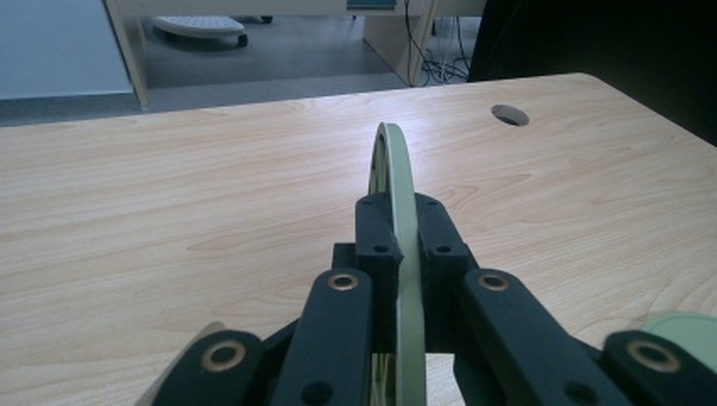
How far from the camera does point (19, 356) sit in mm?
198

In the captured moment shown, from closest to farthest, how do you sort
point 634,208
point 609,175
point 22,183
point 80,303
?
point 80,303, point 22,183, point 634,208, point 609,175

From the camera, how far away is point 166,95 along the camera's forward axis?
4.602 feet

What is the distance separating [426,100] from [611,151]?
0.227 meters

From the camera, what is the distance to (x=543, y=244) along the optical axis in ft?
1.017

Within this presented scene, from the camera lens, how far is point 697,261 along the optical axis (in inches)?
12.65

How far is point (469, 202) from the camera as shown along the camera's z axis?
1.099 ft

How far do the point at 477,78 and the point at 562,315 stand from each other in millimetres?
1444

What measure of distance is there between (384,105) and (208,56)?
5.030 ft

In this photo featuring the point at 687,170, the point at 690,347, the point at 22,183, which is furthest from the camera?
the point at 687,170

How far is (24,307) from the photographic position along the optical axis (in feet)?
0.709

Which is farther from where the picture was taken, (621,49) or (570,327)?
(621,49)

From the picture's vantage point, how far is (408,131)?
40.7 cm

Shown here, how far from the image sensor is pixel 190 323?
0.729 ft

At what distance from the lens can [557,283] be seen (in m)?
0.282

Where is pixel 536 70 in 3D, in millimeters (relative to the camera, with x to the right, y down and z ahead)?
(683, -511, 1400)

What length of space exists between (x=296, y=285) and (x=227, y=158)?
14.9cm

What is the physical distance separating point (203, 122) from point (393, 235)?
335 millimetres

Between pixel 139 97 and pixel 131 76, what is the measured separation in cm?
7.1

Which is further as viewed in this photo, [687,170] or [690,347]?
[687,170]

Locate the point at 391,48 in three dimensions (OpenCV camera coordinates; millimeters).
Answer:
(160, -763, 1802)

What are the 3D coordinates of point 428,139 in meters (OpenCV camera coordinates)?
(0.076, -0.069, 0.399)

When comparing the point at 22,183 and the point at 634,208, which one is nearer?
the point at 22,183
